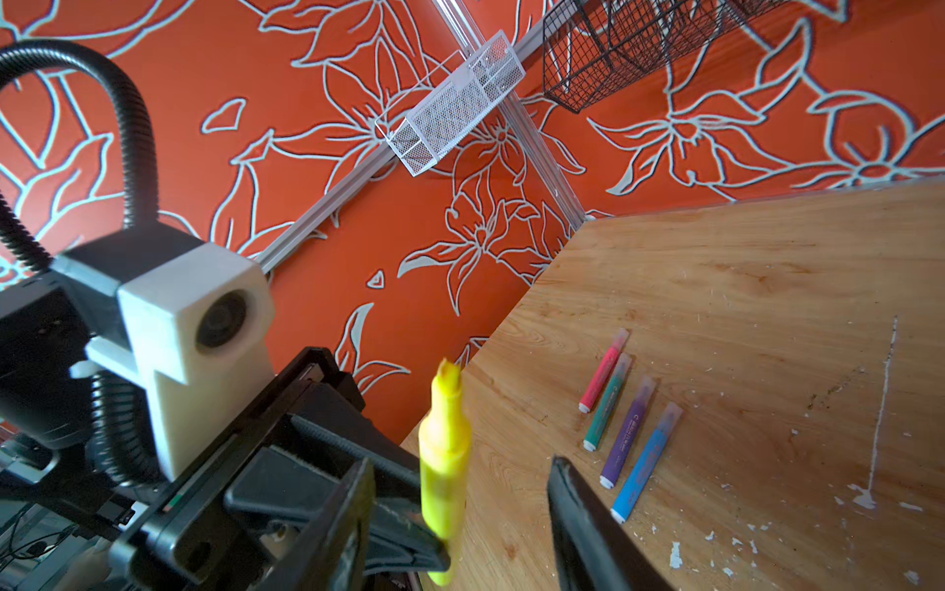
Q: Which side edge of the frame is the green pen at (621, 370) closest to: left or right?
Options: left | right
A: right
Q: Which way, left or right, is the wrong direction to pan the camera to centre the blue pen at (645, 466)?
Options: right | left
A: left
